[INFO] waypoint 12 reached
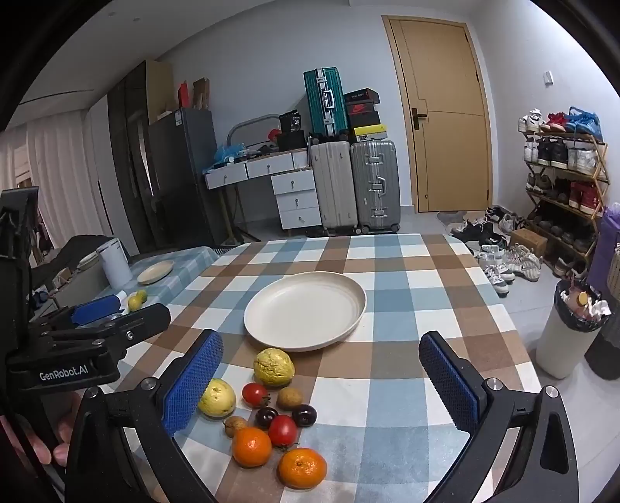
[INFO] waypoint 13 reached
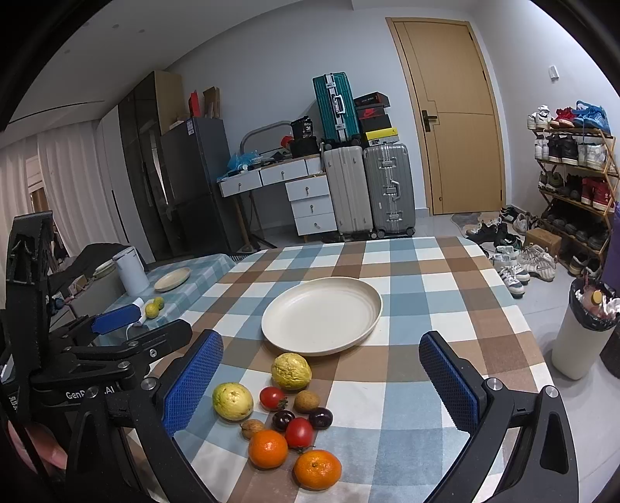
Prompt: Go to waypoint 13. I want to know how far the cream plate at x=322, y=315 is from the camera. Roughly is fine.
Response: I'd estimate 397 millimeters.

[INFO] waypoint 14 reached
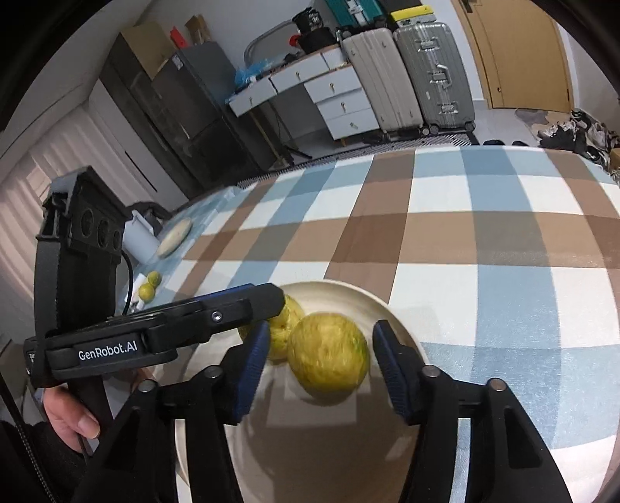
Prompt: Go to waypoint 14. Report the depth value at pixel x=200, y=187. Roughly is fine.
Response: Its depth is about 2364 millimeters.

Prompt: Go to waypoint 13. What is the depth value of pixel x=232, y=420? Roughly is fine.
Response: Its depth is about 234 millimeters.

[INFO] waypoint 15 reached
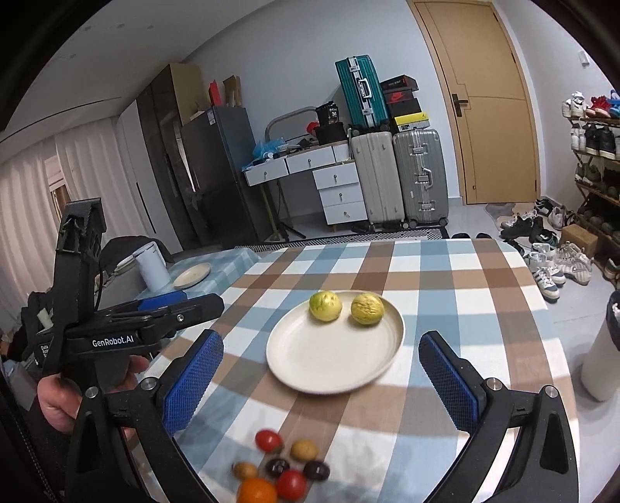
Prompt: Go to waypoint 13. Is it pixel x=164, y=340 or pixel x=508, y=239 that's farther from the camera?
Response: Pixel x=508, y=239 sits farther back.

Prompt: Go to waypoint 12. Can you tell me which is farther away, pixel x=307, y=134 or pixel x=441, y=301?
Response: Farther: pixel x=307, y=134

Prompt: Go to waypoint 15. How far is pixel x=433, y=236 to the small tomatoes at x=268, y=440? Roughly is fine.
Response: Somewhere around 1648 millimeters.

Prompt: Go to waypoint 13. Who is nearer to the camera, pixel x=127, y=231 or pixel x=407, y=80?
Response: The closer one is pixel x=407, y=80.

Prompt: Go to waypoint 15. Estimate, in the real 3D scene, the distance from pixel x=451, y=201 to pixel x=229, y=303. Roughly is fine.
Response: 2229 millimeters

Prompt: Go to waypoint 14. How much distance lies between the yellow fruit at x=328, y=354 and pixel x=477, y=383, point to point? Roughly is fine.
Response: Approximately 91 millimeters.

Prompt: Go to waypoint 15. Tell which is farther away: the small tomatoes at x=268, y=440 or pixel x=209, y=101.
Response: Pixel x=209, y=101 is further.

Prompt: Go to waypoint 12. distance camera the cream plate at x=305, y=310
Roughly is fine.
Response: Depth: 392 millimeters.

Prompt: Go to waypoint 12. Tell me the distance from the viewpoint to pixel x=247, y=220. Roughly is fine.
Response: Roughly 2441 millimeters from the viewpoint.

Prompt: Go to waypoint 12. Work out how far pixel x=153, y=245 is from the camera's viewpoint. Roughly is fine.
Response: 2336 millimeters, roughly.

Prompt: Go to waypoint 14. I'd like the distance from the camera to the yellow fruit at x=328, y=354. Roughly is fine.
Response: About 113 millimeters.

